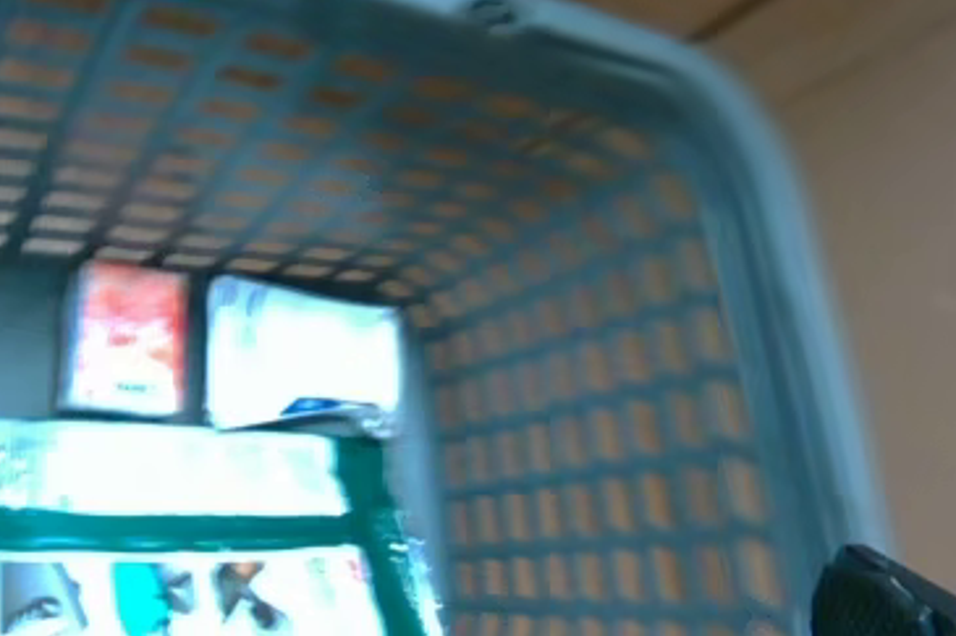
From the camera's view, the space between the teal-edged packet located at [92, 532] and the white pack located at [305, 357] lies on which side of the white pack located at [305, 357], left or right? left
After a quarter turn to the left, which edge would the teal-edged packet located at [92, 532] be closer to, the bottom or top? bottom
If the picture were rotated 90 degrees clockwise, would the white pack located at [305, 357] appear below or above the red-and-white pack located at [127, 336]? below
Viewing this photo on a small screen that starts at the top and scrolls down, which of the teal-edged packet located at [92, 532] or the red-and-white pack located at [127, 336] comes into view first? the red-and-white pack
